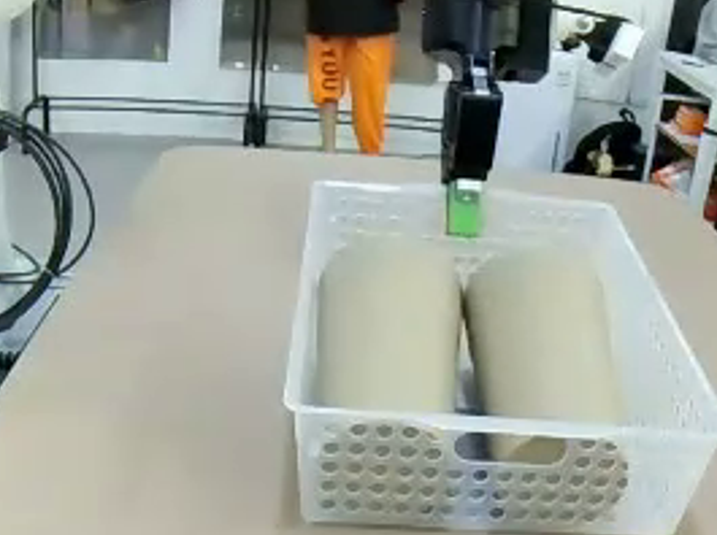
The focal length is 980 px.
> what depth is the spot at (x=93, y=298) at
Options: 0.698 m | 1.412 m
0.698 m
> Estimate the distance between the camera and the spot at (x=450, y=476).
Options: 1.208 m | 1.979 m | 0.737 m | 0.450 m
0.450 m
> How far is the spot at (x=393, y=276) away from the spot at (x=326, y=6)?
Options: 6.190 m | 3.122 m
3.122 m
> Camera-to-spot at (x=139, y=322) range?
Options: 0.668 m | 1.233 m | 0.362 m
0.668 m
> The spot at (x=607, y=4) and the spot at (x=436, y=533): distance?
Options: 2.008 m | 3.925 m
3.925 m
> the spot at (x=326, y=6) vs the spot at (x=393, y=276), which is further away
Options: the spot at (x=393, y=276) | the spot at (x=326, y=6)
the spot at (x=326, y=6)
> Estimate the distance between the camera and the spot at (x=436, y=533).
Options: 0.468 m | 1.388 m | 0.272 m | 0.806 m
0.468 m
